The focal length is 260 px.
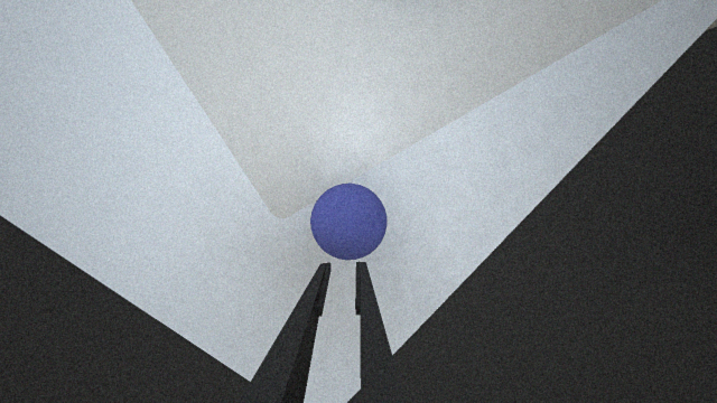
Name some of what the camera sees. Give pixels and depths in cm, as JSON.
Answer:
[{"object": "ball", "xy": [348, 222], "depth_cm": 19.4}]

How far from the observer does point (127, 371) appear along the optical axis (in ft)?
3.611

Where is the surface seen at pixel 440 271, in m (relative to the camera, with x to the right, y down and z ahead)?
(0.088, 0.075, 0.276)

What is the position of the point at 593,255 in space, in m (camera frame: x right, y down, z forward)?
(1.025, 0.237, 1.126)

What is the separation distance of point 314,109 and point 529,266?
1233mm

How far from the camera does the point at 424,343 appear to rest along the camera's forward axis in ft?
3.783

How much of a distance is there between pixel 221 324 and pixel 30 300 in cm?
141.3

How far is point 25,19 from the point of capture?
21.8cm

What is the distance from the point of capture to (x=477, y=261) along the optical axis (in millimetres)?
276

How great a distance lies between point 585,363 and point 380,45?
169.7 centimetres

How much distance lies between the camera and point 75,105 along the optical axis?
231 millimetres

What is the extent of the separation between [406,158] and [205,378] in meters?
1.392

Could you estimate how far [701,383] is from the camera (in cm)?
127.0

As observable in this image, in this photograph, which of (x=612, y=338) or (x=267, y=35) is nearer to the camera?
(x=267, y=35)

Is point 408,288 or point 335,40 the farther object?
point 408,288

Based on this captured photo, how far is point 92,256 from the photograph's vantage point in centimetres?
25.4

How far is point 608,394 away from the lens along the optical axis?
125.2cm
